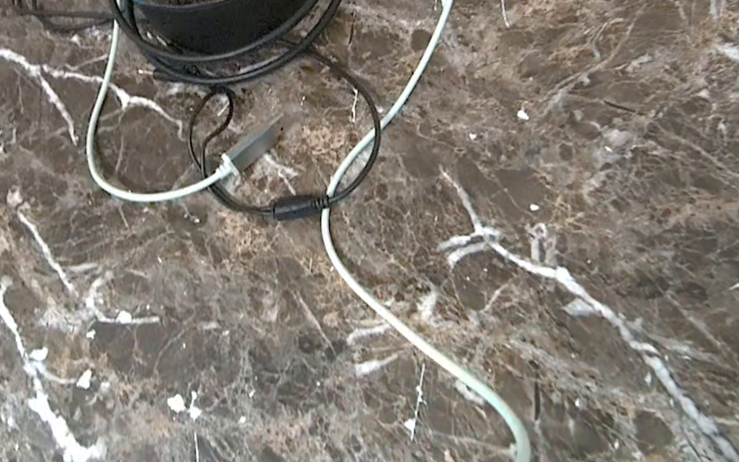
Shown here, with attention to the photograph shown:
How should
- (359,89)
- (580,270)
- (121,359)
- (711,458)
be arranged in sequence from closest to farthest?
(711,458)
(580,270)
(121,359)
(359,89)

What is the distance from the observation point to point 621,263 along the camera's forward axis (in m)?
0.319

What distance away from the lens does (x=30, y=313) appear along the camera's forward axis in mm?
372

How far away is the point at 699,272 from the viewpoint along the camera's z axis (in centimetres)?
31.2

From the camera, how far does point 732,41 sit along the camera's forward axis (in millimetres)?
356

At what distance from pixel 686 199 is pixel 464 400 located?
5.90 inches

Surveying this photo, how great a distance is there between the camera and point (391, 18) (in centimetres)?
40.9

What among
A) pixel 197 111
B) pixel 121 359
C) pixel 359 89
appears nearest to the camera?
pixel 121 359

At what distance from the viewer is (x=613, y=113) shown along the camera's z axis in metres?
0.352

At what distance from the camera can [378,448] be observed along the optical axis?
0.306 m

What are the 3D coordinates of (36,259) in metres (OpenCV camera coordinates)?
(-0.224, 0.018, 0.386)

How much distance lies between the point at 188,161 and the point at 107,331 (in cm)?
11.4

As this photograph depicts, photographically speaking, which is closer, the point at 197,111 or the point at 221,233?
the point at 221,233

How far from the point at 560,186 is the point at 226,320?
0.656ft

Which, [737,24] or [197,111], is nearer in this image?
[737,24]

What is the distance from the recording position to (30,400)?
0.349 metres

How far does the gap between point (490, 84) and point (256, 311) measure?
7.48 inches

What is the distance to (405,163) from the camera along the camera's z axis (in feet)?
1.192

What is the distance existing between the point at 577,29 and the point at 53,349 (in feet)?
1.216

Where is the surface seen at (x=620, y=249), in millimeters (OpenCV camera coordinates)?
(126, 8, 322)

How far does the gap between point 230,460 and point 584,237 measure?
214mm

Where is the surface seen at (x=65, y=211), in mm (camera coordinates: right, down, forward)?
(-210, -13, 398)
